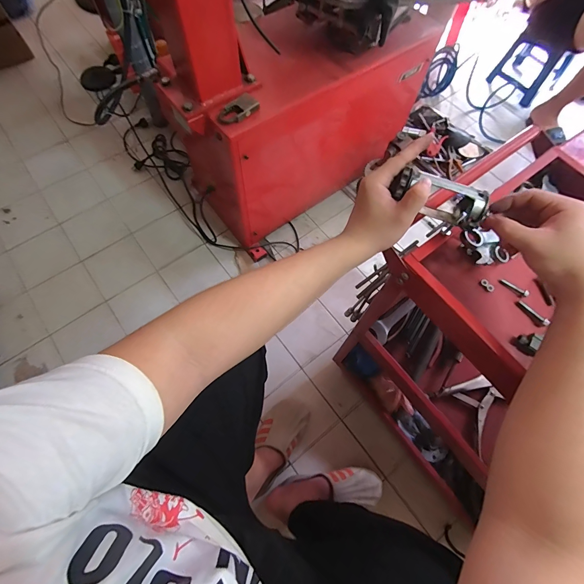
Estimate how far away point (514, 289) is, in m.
0.464
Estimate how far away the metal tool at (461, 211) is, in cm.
40.3
